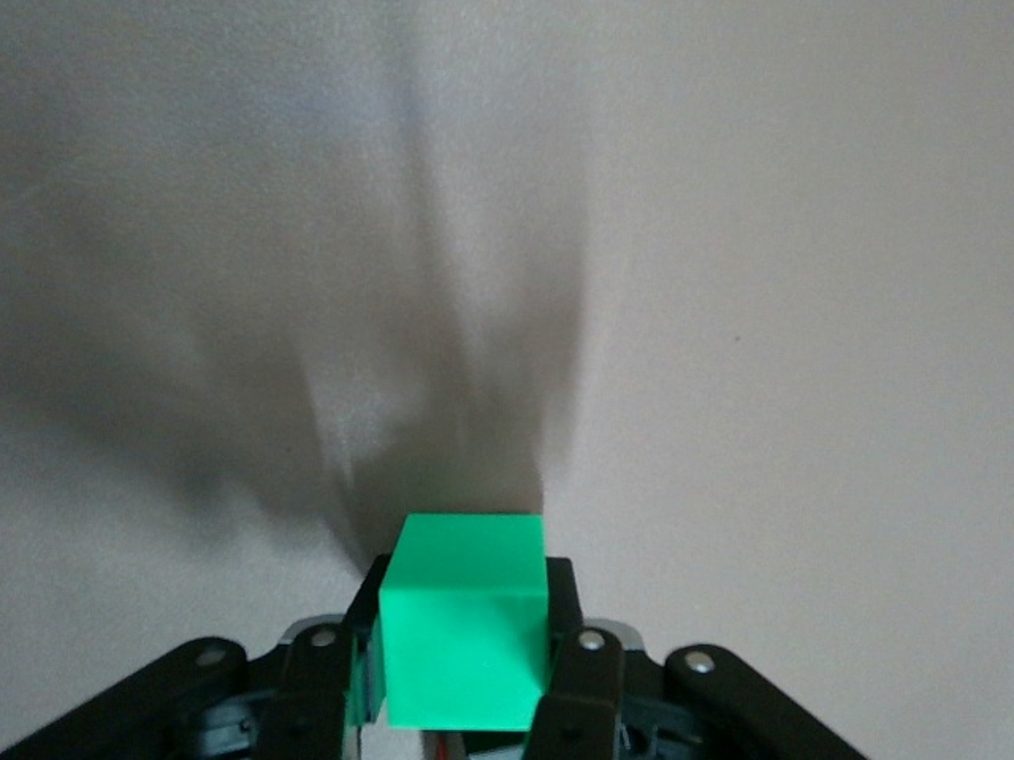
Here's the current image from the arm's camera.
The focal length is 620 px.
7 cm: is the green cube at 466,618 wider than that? No.
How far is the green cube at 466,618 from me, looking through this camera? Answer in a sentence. The green cube at 466,618 sits about 12.2 cm away.
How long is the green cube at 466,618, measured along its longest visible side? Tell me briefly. Probably 4.8 cm.
